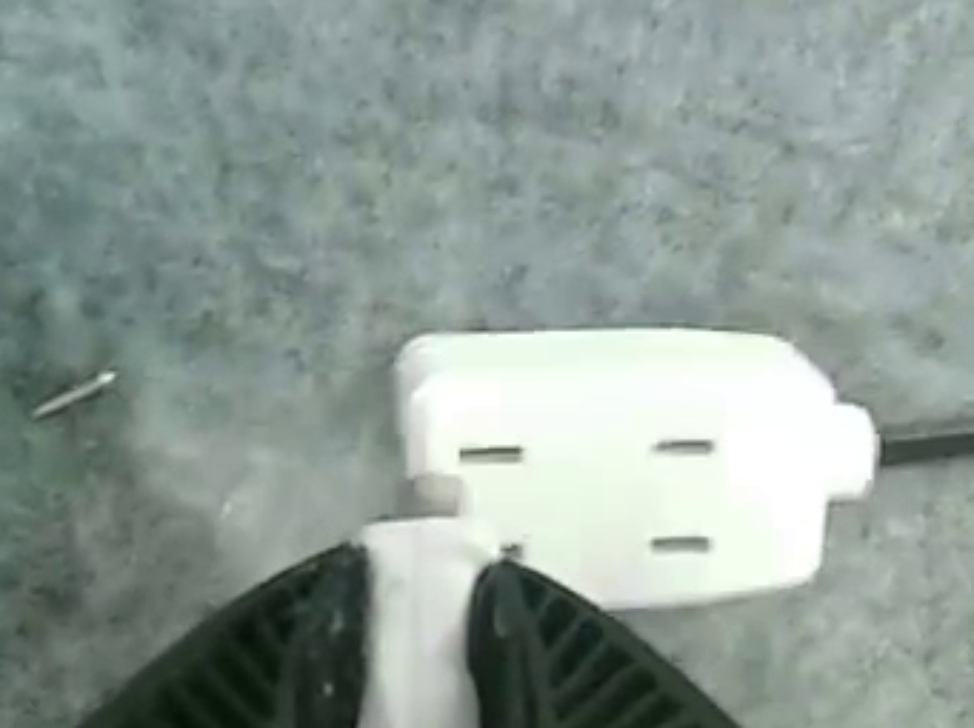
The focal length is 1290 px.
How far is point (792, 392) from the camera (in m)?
0.153
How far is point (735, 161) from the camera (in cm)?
16.5
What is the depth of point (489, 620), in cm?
12.5
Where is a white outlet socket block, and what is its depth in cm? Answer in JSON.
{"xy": [649, 466], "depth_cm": 14.9}
